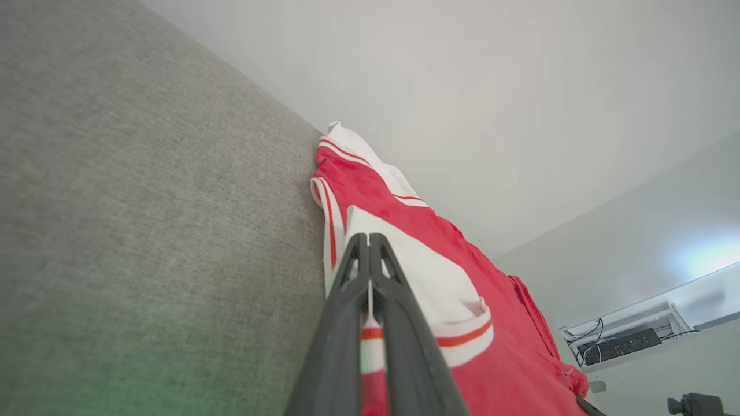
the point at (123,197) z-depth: 11.9 cm
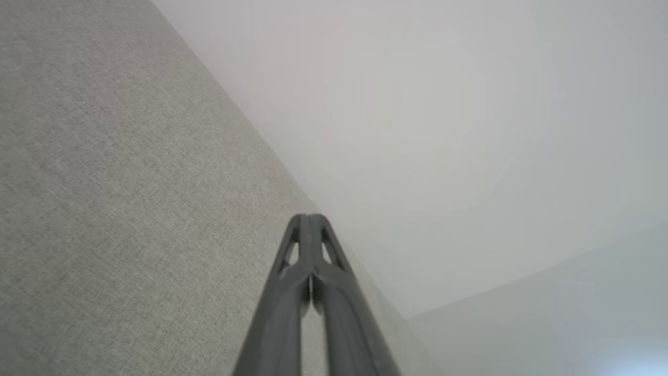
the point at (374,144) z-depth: 64.0 cm
